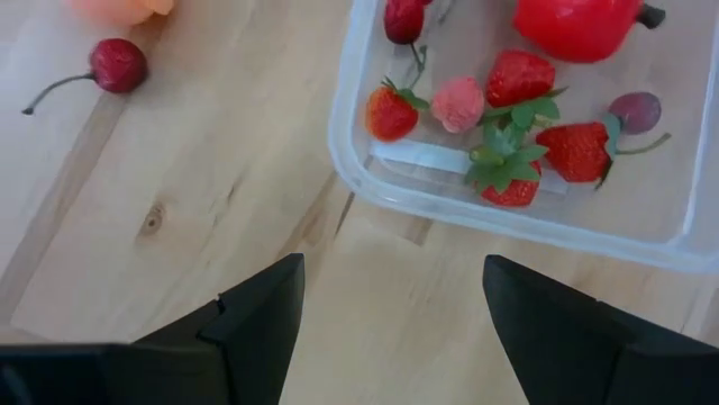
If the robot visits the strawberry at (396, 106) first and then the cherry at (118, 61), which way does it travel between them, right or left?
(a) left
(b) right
a
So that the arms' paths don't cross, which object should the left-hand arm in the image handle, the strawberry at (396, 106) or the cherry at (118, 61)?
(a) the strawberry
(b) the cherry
b
